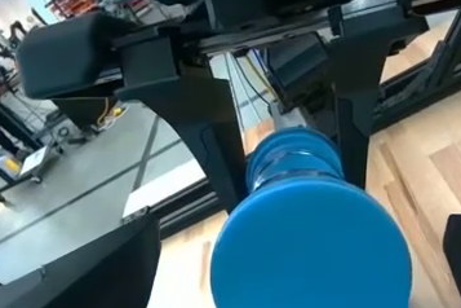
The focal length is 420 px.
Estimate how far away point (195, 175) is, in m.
0.68
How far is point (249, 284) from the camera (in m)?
0.09
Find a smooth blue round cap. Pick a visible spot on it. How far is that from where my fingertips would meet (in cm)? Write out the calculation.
Where the fingertips would meet: pixel (306, 231), depth ≈ 11.0 cm
Smooth blue round cap: pixel (313, 275), depth ≈ 8.8 cm
Forward = object depth - fingertip depth = 8.8 - 11.0 = -2.2 cm
Right of the fingertips ≈ 0.0 cm
Down from the fingertips ≈ 0.6 cm
Distance = √(forward² + right² + down²) = √((-2.2)² + 0.0² + 0.6²) = 2.3 cm
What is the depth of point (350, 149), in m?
0.16
